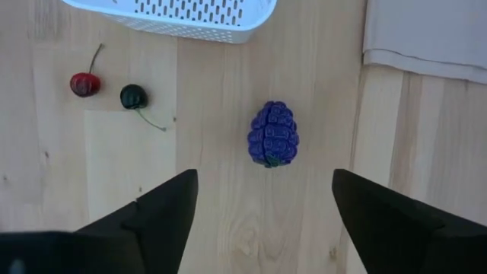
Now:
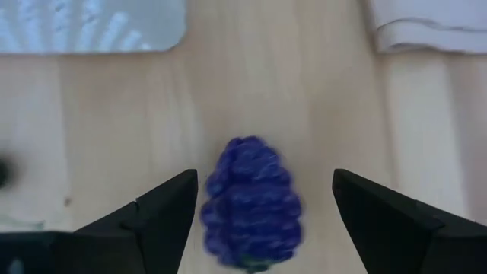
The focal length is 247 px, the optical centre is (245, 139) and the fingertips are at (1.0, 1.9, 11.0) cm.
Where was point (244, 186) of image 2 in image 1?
[272, 126]
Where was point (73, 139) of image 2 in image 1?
[181, 85]
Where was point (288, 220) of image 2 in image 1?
[291, 146]
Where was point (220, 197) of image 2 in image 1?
[260, 130]
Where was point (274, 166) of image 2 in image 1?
[289, 119]
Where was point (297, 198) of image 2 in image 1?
[298, 136]
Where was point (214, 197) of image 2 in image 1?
[255, 129]
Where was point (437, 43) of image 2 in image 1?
[397, 65]
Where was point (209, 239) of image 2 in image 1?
[251, 148]
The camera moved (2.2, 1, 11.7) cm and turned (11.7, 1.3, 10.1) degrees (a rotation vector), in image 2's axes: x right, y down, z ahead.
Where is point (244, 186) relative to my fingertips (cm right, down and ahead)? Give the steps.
Same point in image 1: (272, 126)
Lens distortion: small
Corrected for the turn = (272, 126) rotated by (-11.7, -1.3, -10.1) degrees = (268, 172)
Disparity in x = 268 - 244 = 24 px
Pixels from centre = 268 - 245 = 23 px
Depth = (focal length * move right - pixels from centre * move ahead) / disparity = (247 * 2.2 - 23 * 11.7) / 24 = (543.4 - 269.1) / 24 = 274.3 / 24 = 11.4 cm
Right of the camera = (x - centre x) * depth / focal length = (244 - 245) * 11.4 / 247 = 0.0 cm
Down from the camera = (y - centre y) * depth / focal length = (186 - 139) * 11.4 / 247 = 2.2 cm
From the fingertips = (right, down, depth) - fingertips = (0.0, 2.2, 11.4) - (1.0, 1.9, 11.0) = (-1.0, 0.3, 0.4) cm
Would closing now pinch that exact spot? yes
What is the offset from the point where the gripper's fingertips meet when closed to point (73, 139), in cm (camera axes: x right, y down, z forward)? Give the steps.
Same point in image 1: (181, 85)
Lens distortion: small
Corrected for the turn = (181, 85) rotated by (-11.7, -1.3, -10.1) degrees = (172, 148)
Disparity in x = 172 - 73 = 99 px
Pixels from centre = 172 - 245 = -73 px
Depth = (focal length * move right - pixels from centre * move ahead) / disparity = (247 * 2.2 - (-73) * 11.7) / 99 = (543.4 - (-854.1)) / 99 = 1397.5 / 99 = 14.1 cm
Right of the camera ~ -10.0 cm
Down from the camera ~ 0.0 cm
From the fingertips = (right, down, depth) - fingertips = (-10.0, 0.0, 14.1) - (1.0, 1.9, 11.0) = (-11.0, -1.9, 3.1) cm
Would closing now pinch that exact spot? no
